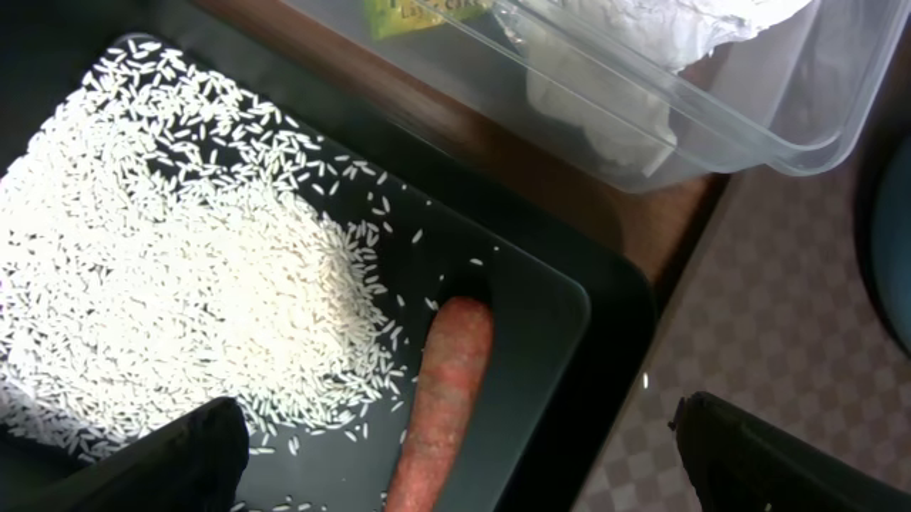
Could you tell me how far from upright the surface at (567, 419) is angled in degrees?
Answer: 13
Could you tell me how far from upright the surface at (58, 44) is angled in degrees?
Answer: 84
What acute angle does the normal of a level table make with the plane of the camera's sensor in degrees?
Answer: 79
